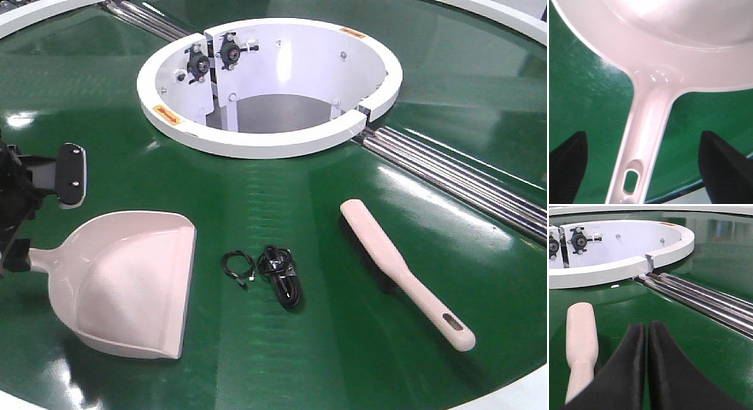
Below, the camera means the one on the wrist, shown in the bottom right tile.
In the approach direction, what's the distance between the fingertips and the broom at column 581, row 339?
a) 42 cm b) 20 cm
b)
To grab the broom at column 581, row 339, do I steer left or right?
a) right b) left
b)
